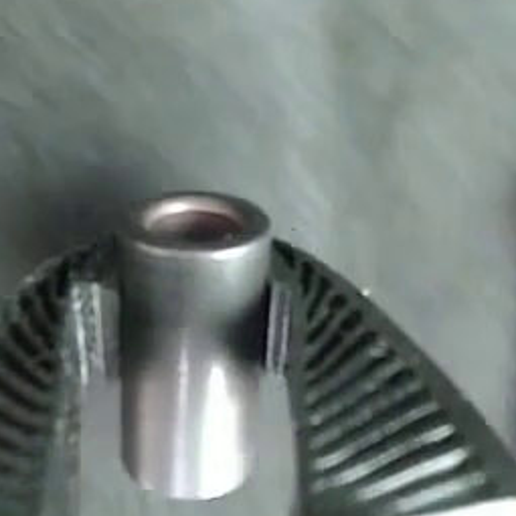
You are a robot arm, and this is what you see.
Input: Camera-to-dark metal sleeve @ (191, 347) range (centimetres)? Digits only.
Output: 12.1
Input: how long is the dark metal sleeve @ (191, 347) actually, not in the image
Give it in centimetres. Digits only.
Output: 4.3
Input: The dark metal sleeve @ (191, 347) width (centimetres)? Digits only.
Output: 1.9
